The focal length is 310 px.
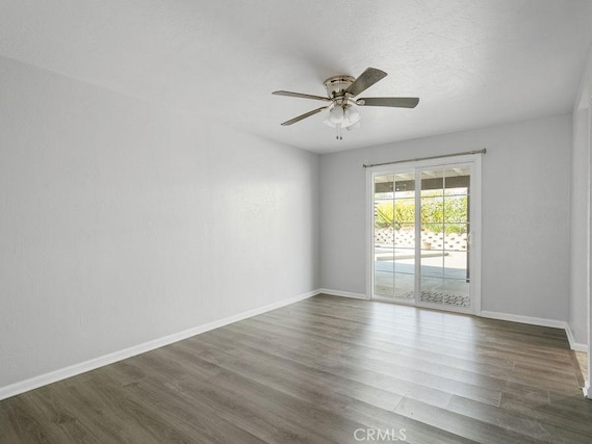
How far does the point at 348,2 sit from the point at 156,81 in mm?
1851

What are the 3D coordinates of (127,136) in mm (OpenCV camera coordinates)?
(-1671, -846, 3118)

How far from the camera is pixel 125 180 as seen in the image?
3.11 metres

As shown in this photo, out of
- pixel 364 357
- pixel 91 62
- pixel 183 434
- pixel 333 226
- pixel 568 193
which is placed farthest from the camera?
pixel 333 226

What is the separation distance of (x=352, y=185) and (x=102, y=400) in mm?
4407

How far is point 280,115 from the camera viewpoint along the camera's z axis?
12.2 ft

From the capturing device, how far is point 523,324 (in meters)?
3.88

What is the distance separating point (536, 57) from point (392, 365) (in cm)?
277

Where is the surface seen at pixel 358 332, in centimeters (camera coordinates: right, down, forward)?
(73, 129, 367)

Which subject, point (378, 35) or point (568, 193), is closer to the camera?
point (378, 35)

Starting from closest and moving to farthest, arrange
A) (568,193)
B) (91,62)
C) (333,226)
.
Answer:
(91,62) → (568,193) → (333,226)

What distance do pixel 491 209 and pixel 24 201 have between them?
507cm

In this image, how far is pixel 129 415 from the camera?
6.98 feet

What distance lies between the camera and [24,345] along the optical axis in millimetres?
2462

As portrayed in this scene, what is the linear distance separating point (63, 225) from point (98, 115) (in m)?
1.05

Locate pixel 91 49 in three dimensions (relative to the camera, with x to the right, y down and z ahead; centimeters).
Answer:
(-149, -126, 229)

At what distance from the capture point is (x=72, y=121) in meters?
2.75

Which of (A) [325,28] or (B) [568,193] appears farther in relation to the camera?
(B) [568,193]

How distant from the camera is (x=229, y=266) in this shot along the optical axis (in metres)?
4.14

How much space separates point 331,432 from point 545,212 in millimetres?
3714

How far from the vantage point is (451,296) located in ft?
15.1

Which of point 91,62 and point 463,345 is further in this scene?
point 463,345

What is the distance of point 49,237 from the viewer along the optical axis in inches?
103
